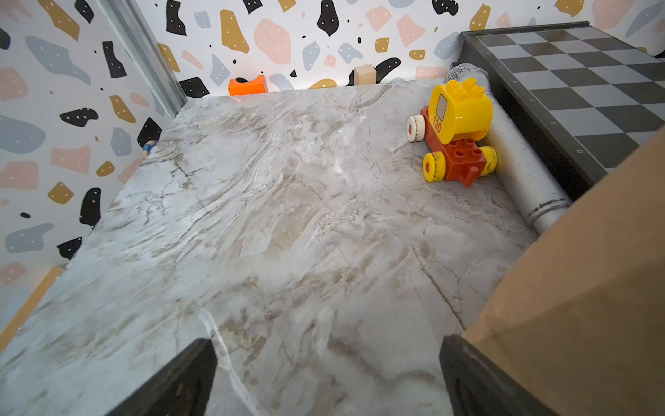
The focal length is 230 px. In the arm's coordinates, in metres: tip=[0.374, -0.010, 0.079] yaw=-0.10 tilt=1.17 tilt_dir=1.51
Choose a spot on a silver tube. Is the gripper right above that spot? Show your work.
Silver tube: at (541, 200)
Going straight down, the gripper lands at: (337, 376)
Offset right in the picture ≈ 0.160 m
Offset up in the picture ≈ 0.100 m
Picture right, in the arm's axes = (cos(yaw), sin(yaw)) = (cos(-0.10), sin(-0.10)) = (0.995, -0.100)
Picture up, in the arm's axes = (-sin(yaw), cos(yaw)) = (0.100, 0.995)
Move = offset right · picture right + offset up · picture up = 0.160 · (0.995, -0.100) + 0.100 · (0.100, 0.995) = (0.169, 0.084) m
New position = tip + move = (0.374, -0.010) + (0.169, 0.084) = (0.543, 0.074) m
Length of the move = √(0.169² + 0.084²) = 0.189 m
Lined up (within 0.02 m)? 0.189 ≥ 0.02, so no
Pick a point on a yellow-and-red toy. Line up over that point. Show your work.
Yellow-and-red toy: at (453, 122)
Going straight down, the gripper lands at: (337, 376)
Offset right in the picture ≈ 0.109 m
Offset up in the picture ≈ 0.168 m
Picture right, in the arm's axes = (cos(yaw), sin(yaw)) = (cos(-0.10), sin(-0.10)) = (0.995, -0.100)
Picture up, in the arm's axes = (-sin(yaw), cos(yaw)) = (0.100, 0.995)
Move = offset right · picture right + offset up · picture up = 0.109 · (0.995, -0.100) + 0.168 · (0.100, 0.995) = (0.125, 0.156) m
New position = tip + move = (0.374, -0.010) + (0.125, 0.156) = (0.499, 0.146) m
Length of the move = √(0.125² + 0.156²) = 0.200 m
Lined up already (within 0.02 m)? 0.200 ≥ 0.02, so no
